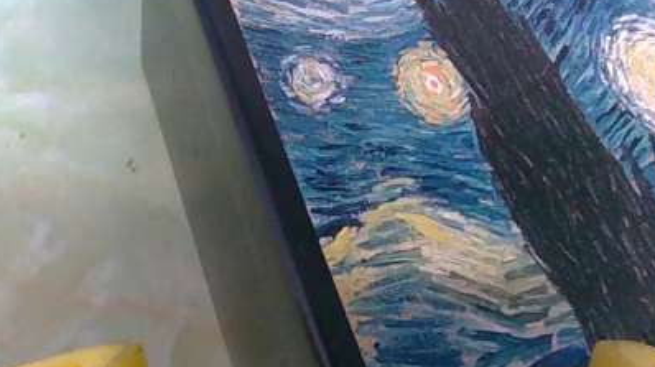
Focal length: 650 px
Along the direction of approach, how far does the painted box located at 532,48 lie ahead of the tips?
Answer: Around 4.7 centimetres
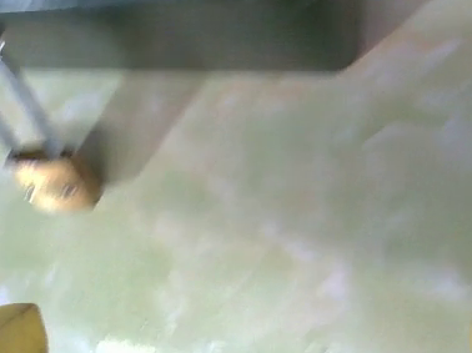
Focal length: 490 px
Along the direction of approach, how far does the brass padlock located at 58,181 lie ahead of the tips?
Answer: Around 9.1 centimetres
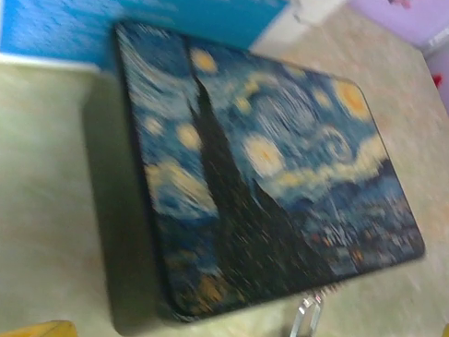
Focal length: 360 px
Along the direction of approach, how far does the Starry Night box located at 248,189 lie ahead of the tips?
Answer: Around 12.5 centimetres
